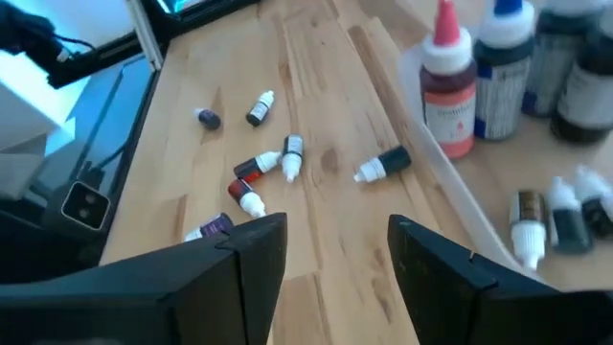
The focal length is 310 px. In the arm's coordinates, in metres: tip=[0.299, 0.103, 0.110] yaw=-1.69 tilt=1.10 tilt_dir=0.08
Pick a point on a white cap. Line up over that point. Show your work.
White cap: pixel (592, 187)
Spot straight below the gripper: (400, 318)
Gap right in the picture ≈ 0.130 m
Gap up in the picture ≈ 0.060 m
Picture right, in the arm's axes = (cos(yaw), sin(yaw)) = (cos(-1.69), sin(-1.69)) = (-0.119, -0.993)
Picture up, in the arm's axes = (-sin(yaw), cos(yaw)) = (0.993, -0.119)
Move = gap right · picture right + gap up · picture up = 0.130 · (-0.119, -0.993) + 0.060 · (0.993, -0.119) = (0.044, -0.136) m
Goal = tip + move = (0.299, 0.103) + (0.044, -0.136) = (0.343, -0.033) m
Distance to move = √(0.044² + (-0.136)²) = 0.143 m
Lined up to begin with (within 0.02 m)? 0.143 ≥ 0.02, so no
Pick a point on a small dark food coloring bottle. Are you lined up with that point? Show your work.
Small dark food coloring bottle: pixel (393, 161)
Spot straight below the gripper: (400, 318)
Gap right in the picture ≈ 0.018 m (measured in the arm's xy plane; from this camera angle, the point appears left of the landing spot)
Gap up in the picture ≈ 0.114 m
Picture right, in the arm's axes = (cos(yaw), sin(yaw)) = (cos(-1.69), sin(-1.69)) = (-0.119, -0.993)
Picture up, in the arm's axes = (-sin(yaw), cos(yaw)) = (0.993, -0.119)
Move = gap right · picture right + gap up · picture up = 0.018 · (-0.119, -0.993) + 0.114 · (0.993, -0.119) = (0.111, -0.031) m
Goal = tip + move = (0.299, 0.103) + (0.111, -0.031) = (0.410, 0.072) m
Distance to move = √(0.111² + (-0.031)²) = 0.115 m
Lined up (within 0.02 m)? 0.115 ≥ 0.02, so no
